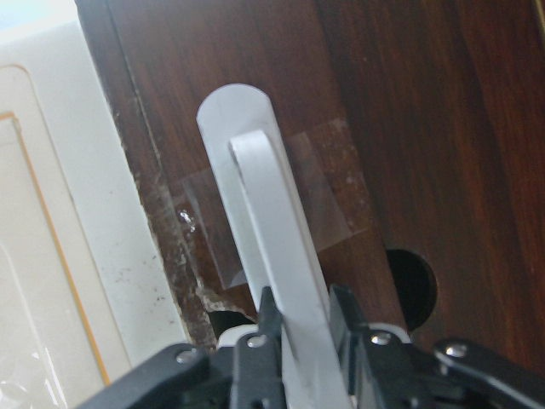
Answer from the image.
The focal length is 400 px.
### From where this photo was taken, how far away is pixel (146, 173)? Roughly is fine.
17 cm

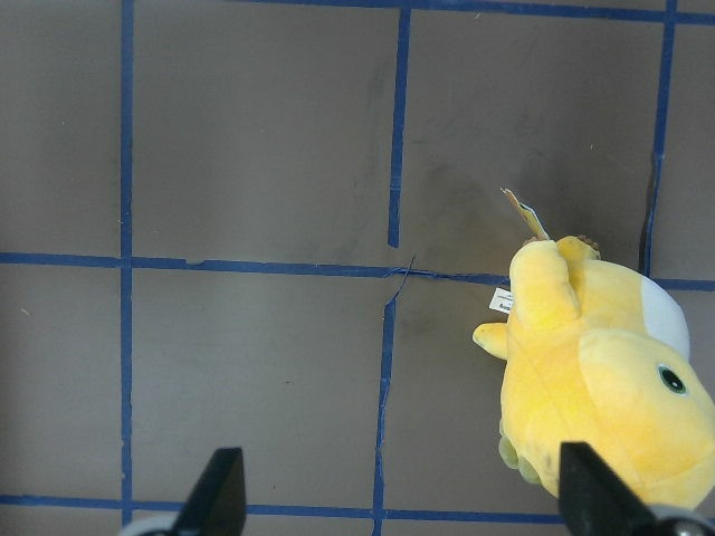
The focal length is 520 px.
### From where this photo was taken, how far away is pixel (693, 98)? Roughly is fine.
46 cm

